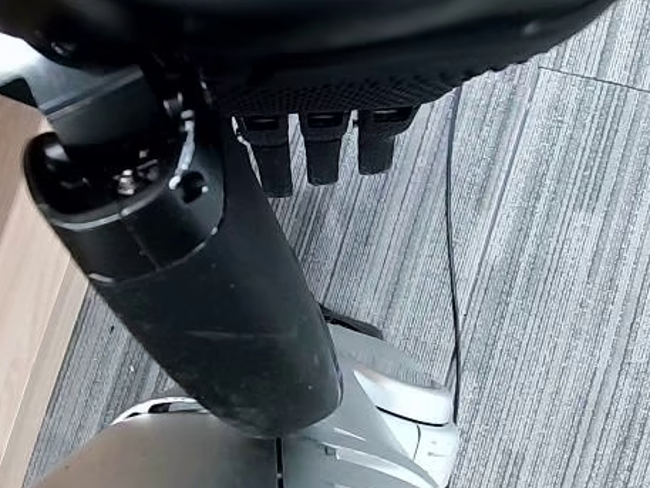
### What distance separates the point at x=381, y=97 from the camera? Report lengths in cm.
The camera is 7.1 centimetres from the point at x=381, y=97.

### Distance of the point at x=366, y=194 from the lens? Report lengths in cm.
60.0 centimetres, roughly.

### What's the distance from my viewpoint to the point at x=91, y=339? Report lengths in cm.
Estimated at 61.4 centimetres.

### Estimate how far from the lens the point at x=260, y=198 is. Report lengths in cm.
Close to 8.0 centimetres.

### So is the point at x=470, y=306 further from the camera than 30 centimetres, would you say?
Yes.

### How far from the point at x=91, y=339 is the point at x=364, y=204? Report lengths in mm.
448 millimetres or so.

